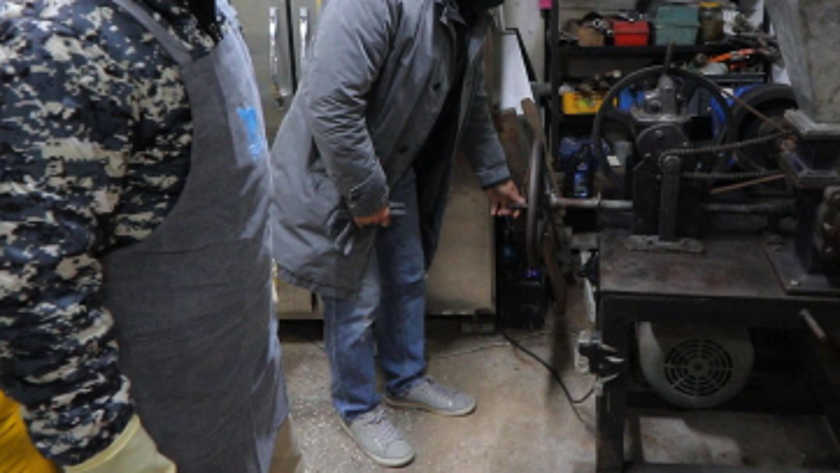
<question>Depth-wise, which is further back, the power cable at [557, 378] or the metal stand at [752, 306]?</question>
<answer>The power cable is the more distant one.</answer>
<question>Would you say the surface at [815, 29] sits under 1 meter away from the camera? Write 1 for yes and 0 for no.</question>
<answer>0</answer>
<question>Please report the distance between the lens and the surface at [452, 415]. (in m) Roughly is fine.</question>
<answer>The surface at [452, 415] sits about 2.07 meters away.</answer>
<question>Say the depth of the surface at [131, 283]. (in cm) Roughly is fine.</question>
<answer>I'd estimate 98 centimeters.</answer>
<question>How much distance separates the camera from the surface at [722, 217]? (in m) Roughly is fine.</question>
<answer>Close to 1.79 meters.</answer>
